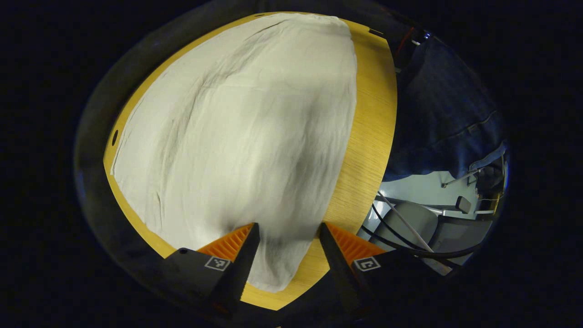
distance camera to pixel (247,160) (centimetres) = 13.3
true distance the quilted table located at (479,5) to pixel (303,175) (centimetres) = Not in the image
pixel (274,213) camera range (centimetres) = 13.1
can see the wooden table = True
